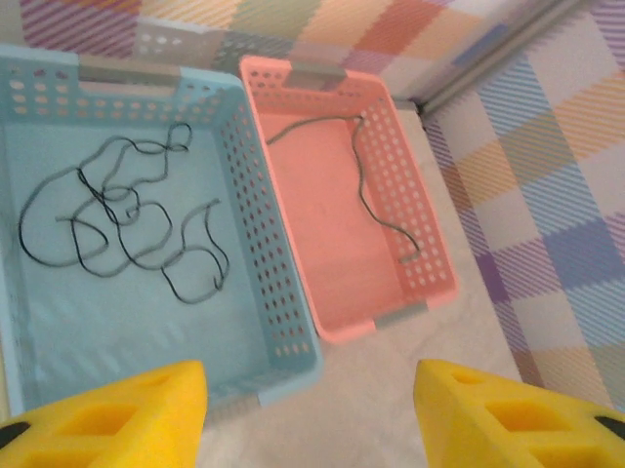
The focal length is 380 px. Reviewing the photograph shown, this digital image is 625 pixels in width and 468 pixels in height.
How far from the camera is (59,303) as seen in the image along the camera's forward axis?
1.005ft

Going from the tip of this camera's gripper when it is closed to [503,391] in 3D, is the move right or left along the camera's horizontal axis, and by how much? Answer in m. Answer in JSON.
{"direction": "right", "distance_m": 0.037}

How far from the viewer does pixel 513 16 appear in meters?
0.54

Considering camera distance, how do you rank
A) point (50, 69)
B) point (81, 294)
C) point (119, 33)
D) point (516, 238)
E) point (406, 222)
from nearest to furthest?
point (50, 69)
point (81, 294)
point (119, 33)
point (406, 222)
point (516, 238)

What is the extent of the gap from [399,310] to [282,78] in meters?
0.28

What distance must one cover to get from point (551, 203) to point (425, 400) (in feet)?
2.00

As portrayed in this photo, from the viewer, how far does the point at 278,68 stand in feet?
1.33

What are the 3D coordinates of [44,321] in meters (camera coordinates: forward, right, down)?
(0.298, -0.206, 0.067)

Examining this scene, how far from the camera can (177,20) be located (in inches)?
14.35

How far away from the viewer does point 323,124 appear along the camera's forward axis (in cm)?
52.4

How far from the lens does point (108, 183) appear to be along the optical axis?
0.35m

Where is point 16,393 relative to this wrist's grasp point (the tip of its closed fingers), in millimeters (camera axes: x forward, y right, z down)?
(123, -166, 55)

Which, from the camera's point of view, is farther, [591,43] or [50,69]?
[591,43]

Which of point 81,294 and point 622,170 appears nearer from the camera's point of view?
point 81,294

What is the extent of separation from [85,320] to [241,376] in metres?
0.15

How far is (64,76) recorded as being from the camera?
0.30 metres

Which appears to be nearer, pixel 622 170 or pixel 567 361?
pixel 622 170

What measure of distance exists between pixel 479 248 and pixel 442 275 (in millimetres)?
275

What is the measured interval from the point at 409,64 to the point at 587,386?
0.56 m

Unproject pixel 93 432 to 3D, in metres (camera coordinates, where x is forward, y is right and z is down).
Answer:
(0.071, -0.040, 0.037)

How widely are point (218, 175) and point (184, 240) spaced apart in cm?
8.6

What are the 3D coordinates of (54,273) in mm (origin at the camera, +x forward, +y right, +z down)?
(311, -207, 31)

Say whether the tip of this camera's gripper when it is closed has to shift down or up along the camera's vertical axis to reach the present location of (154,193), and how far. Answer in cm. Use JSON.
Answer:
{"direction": "up", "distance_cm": 7.6}

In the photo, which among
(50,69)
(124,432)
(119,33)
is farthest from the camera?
(119,33)

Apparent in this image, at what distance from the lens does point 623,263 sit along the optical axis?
52.1cm

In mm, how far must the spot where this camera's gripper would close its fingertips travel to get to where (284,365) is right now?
282

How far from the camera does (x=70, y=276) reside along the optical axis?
0.32m
